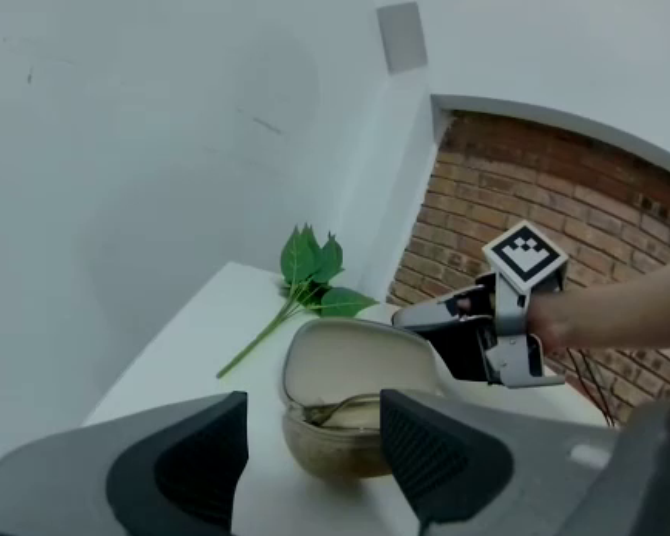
the depth at the point at (128, 271)? A rough figure will do. -> About 36 cm.
In this picture, how far from the camera is the point at (219, 340)? A rough figure will do. -> About 22 cm.
The point at (456, 241) — depth? A rough figure will do. -> About 75 cm.
Estimate the distance between the camera and the point at (494, 127). A rough figure will do. -> About 67 cm.
Depth to the point at (412, 326), please. A rough figure will do. -> About 26 cm.
Quick one: depth of the point at (451, 107)? A rough figure will do. -> About 69 cm.
